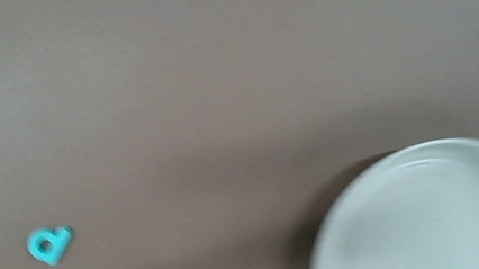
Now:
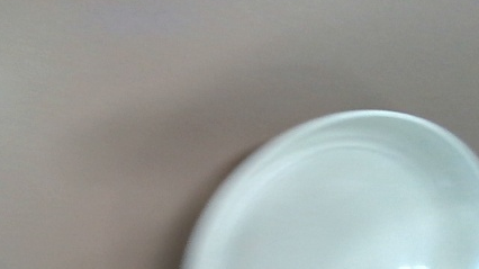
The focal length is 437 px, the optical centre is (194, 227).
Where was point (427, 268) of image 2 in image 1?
out of view
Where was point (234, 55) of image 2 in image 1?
[367, 91]
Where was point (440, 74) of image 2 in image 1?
out of view
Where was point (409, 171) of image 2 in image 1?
out of view
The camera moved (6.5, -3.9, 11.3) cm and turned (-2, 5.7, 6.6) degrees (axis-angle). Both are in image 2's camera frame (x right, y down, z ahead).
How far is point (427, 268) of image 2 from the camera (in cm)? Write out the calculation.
Match in image 1: out of view, so can't triangulate
Depth by eye ≈ 27.4 cm
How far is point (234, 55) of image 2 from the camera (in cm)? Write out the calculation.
Match in image 1: (367, 91)
Lens distortion: small
Corrected for the turn = (367, 91) rotated by (2, -5.7, -6.6) degrees = (303, 62)
Disparity in x = 303 − 234 = 69 px
Pixels from centre = 303 − 194 = 109 px
Depth = (focal length × move right − pixels from centre × move ahead) ÷ disparity = (437 × 6.5 − 109 × 11.3) ÷ 69 = (2840.5 − 1231.7) ÷ 69 = 1608.8 ÷ 69 = 23.3 cm
